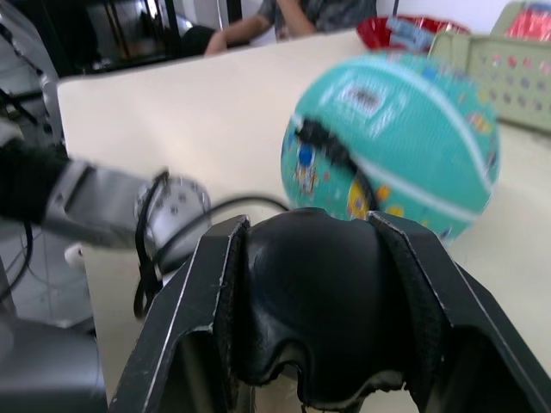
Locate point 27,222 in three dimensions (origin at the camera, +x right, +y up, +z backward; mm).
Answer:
(-183, -14, -241)

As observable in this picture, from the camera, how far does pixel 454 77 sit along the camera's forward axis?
24.2 cm

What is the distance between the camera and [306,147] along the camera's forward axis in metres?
0.250

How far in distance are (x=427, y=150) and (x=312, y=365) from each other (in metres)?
0.197

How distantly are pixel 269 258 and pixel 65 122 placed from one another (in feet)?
1.877

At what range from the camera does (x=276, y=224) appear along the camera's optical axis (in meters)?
0.082

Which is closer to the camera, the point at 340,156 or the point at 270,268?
the point at 270,268

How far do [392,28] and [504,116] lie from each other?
15.73 inches

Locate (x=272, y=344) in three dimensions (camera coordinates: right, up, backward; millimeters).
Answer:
(-1, -27, -63)

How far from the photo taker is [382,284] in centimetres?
7.0

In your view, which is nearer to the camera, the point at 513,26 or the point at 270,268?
the point at 270,268

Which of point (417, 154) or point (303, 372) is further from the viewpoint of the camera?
point (417, 154)

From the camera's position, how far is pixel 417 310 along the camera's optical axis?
6.4 cm

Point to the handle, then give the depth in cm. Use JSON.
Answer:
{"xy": [310, 301], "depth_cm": 6.6}

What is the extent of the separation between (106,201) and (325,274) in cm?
22.5

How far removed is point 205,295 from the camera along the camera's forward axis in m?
0.060

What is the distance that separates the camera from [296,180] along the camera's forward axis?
0.879 feet

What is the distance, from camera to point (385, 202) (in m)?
0.235
